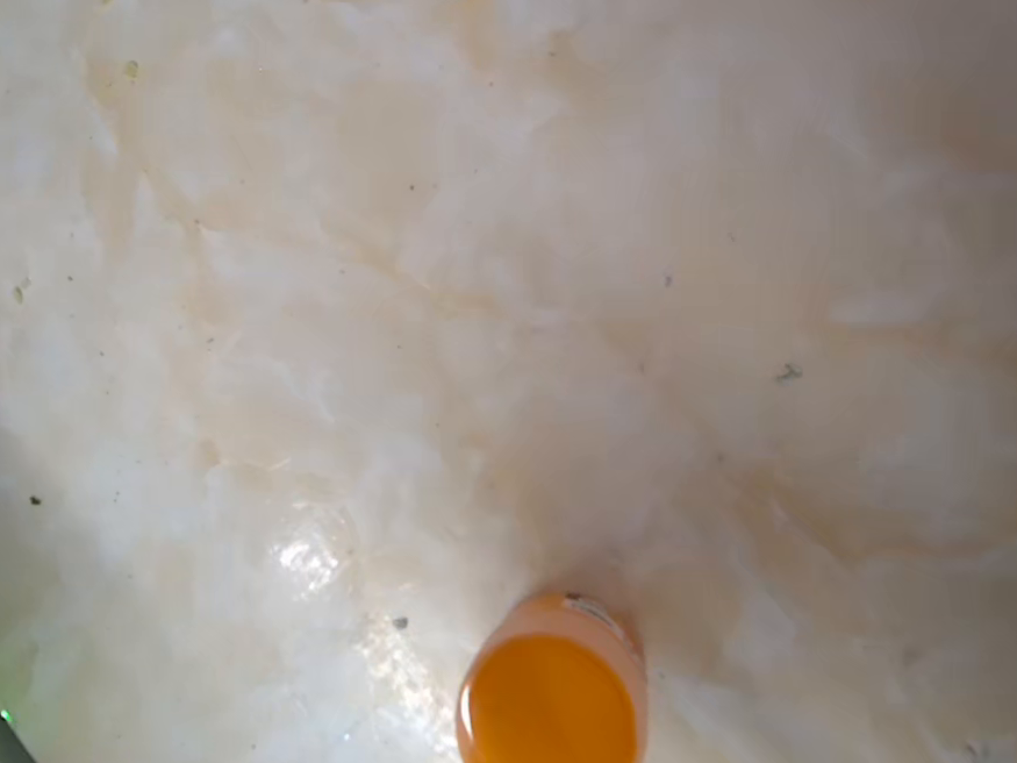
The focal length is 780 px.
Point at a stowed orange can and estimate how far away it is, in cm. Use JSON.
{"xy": [554, 682], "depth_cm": 13.3}
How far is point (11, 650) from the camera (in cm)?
19.6
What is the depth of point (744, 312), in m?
0.163
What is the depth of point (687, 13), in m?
0.169
